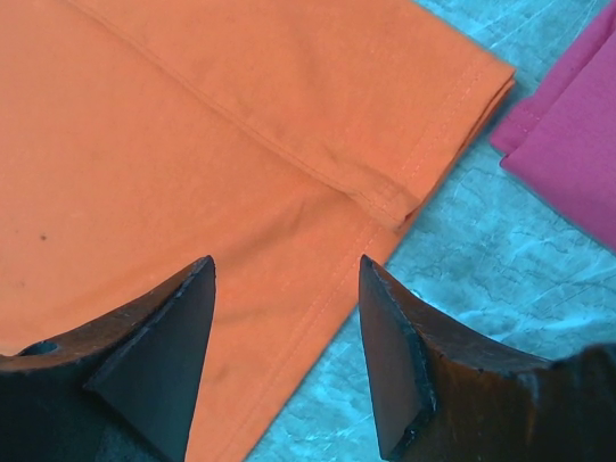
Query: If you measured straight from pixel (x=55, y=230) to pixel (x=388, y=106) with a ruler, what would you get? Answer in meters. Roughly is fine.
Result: Best guess: 0.22 m.
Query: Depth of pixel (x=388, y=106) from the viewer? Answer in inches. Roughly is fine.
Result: Somewhere near 9 in.
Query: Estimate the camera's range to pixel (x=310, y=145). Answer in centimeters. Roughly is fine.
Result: It's 23 cm away.
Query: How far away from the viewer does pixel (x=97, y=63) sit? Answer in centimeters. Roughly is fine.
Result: 26 cm.
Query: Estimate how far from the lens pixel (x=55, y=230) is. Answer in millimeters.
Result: About 284 mm from the camera.
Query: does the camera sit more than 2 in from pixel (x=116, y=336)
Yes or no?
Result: Yes.
